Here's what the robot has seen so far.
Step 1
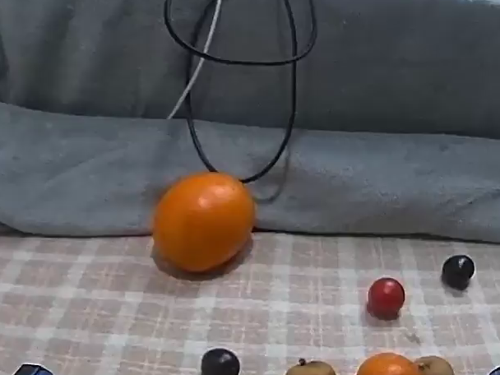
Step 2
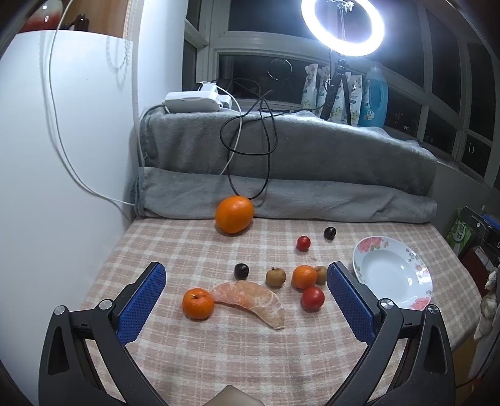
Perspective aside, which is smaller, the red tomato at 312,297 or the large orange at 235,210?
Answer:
The red tomato.
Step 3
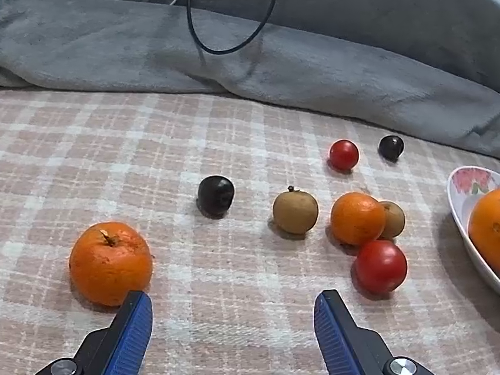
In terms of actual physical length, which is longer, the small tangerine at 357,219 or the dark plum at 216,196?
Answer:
The small tangerine.
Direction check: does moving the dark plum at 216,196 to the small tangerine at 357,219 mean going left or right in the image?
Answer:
Right.
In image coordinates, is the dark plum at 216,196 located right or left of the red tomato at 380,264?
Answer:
Left.
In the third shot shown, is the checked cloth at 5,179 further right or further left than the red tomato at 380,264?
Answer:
Left.
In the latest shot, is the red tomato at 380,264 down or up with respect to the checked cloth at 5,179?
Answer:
Down.
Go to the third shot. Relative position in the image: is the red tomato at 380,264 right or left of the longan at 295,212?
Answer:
Right.
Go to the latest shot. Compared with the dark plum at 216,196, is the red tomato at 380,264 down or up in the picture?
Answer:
Down.
